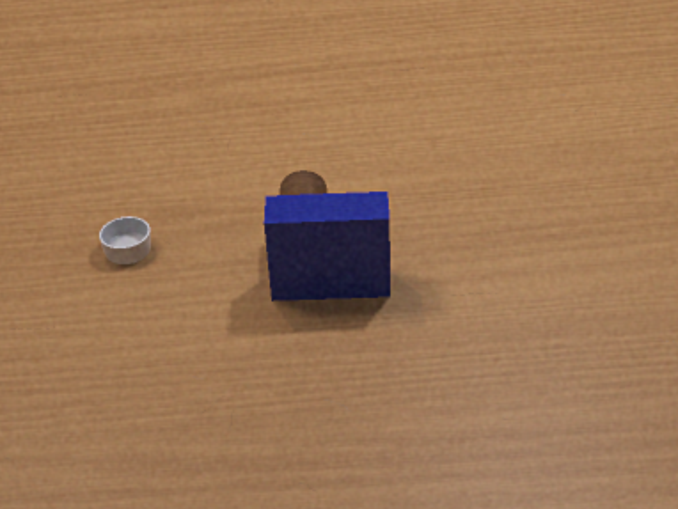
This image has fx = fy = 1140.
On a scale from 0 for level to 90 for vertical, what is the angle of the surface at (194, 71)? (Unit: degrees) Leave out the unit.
0
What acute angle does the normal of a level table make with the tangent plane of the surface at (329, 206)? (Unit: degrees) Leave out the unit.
90
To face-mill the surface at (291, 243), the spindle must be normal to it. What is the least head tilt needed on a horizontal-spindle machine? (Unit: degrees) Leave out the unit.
0
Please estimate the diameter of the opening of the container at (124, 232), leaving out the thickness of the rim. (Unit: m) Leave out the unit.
0.037
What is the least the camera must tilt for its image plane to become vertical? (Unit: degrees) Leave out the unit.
40
